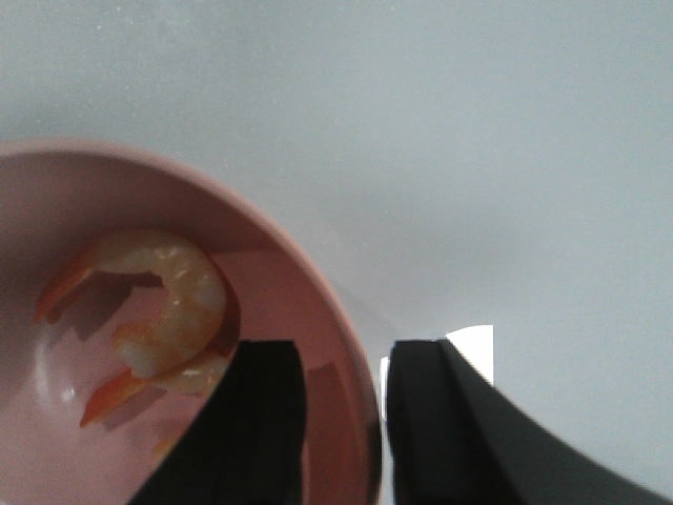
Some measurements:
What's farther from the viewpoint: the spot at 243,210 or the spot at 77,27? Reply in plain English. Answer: Comparing how far the spot at 243,210 and the spot at 77,27 are from the camera, the farther is the spot at 77,27.
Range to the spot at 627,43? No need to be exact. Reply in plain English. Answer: By my estimate, the spot at 627,43 is 165 mm from the camera.
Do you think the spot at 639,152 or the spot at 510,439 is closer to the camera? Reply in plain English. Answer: Between the spot at 639,152 and the spot at 510,439, the one that comes first in depth is the spot at 510,439.
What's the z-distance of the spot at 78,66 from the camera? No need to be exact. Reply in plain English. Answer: The spot at 78,66 appears at a camera distance of 166 mm.
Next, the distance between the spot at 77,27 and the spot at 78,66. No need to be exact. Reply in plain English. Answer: Measured in 3D, the distance from the spot at 77,27 to the spot at 78,66 is 12 mm.
